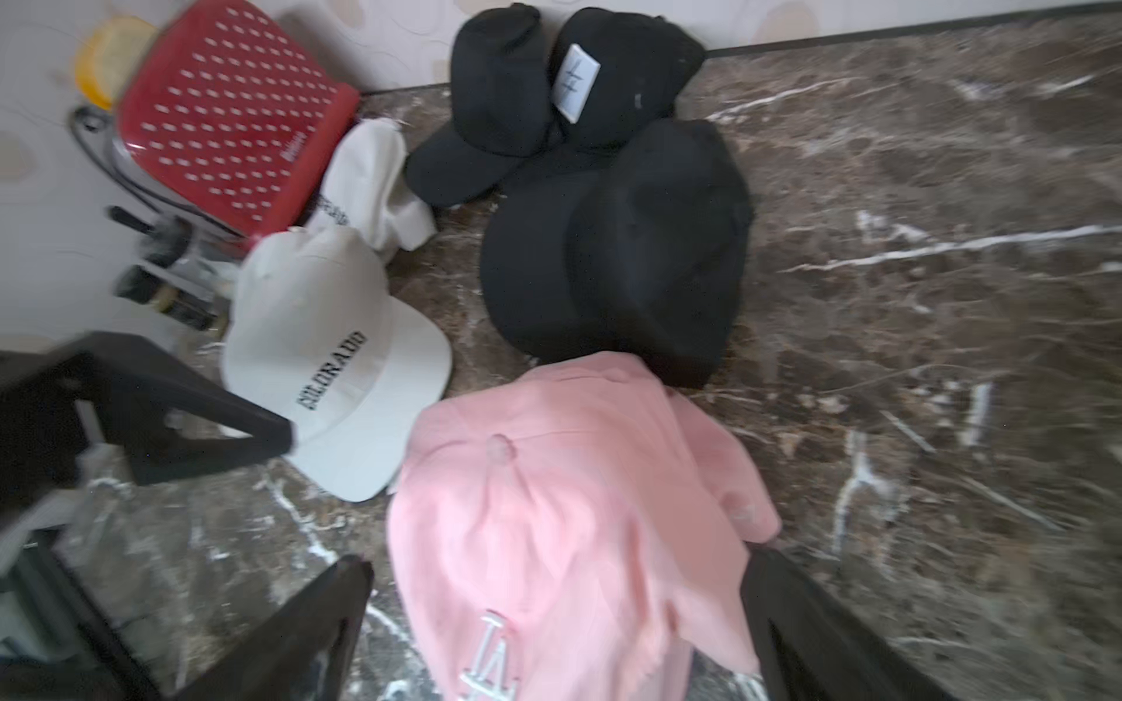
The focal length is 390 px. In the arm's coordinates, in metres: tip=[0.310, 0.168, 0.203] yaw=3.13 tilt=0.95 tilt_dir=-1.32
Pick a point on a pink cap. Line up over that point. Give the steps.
Pink cap: at (578, 505)
Where the gripper would land: (634, 560)
Offset right in the image ≈ -0.024 m
Offset up in the image ≈ 0.022 m
Image right, in the arm's axes = (cos(yaw), sin(yaw)) = (cos(3.13), sin(3.13)) = (-1.000, 0.012)
Image up, in the arm's axes = (-sin(yaw), cos(yaw)) = (-0.012, -1.000)
Move = offset right · image right + offset up · image up = -0.024 · (-1.000, 0.012) + 0.022 · (-0.012, -1.000) = (0.024, -0.022) m
Goal = tip + move = (0.310, 0.168) + (0.024, -0.022) = (0.334, 0.146) m
Distance to move = √(0.024² + (-0.022)²) = 0.033 m
Lined up before the move (within 0.02 m)? 0.033 ≥ 0.02, so no
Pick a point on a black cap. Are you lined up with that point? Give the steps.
Black cap: at (613, 252)
Where the gripper would land: (634, 560)
Offset right in the image ≈ -0.002 m
Offset up in the image ≈ 0.166 m
Image right, in the arm's axes = (cos(yaw), sin(yaw)) = (cos(3.13), sin(3.13)) = (-1.000, 0.012)
Image up, in the arm's axes = (-sin(yaw), cos(yaw)) = (-0.012, -1.000)
Move = offset right · image right + offset up · image up = -0.002 · (-1.000, 0.012) + 0.166 · (-0.012, -1.000) = (0.000, -0.166) m
Goal = tip + move = (0.310, 0.168) + (0.000, -0.166) = (0.310, 0.002) m
Distance to move = √(0.000² + (-0.166)²) = 0.166 m
Lined up (within 0.02 m)? 0.166 ≥ 0.02, so no
